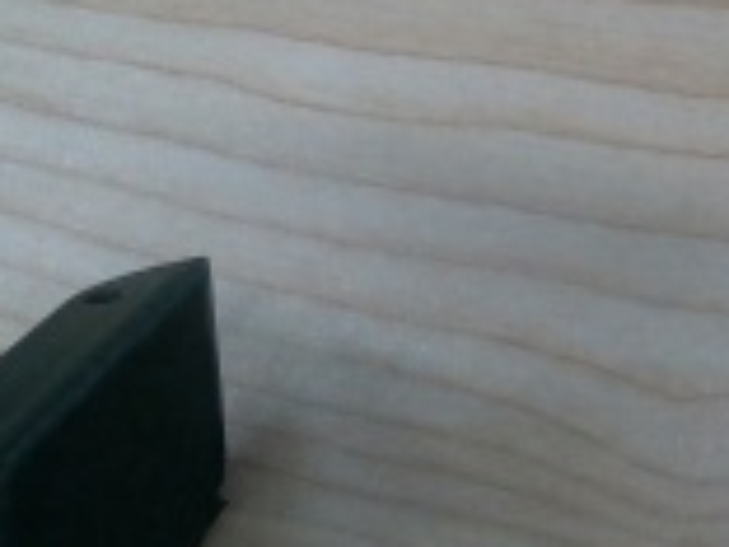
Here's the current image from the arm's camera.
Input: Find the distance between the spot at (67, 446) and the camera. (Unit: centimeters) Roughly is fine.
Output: 7 cm
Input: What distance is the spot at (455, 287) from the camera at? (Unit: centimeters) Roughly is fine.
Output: 11 cm
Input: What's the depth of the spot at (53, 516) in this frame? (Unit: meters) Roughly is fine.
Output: 0.07 m
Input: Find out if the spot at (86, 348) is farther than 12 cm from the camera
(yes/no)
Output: No
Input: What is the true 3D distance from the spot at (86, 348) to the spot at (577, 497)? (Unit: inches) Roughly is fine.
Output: 2 in
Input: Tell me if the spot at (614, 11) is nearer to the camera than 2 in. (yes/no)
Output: No
